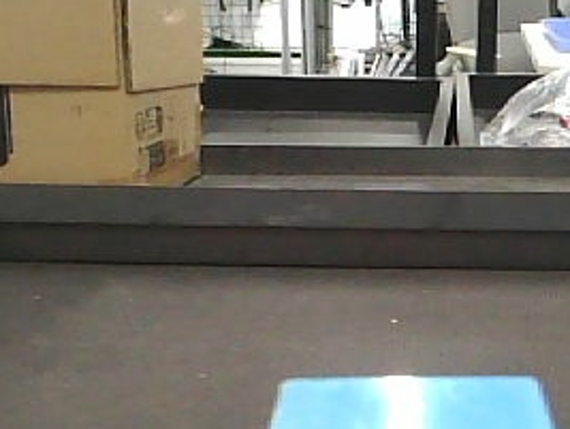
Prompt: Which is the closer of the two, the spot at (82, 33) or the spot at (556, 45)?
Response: The spot at (82, 33).

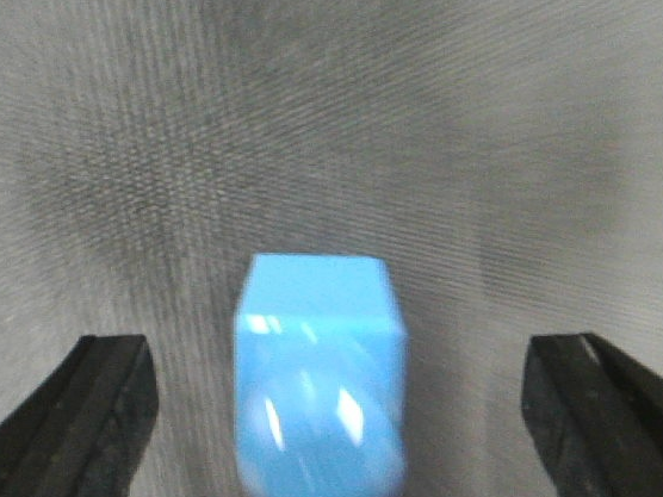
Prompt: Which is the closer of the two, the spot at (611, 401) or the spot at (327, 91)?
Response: The spot at (611, 401).

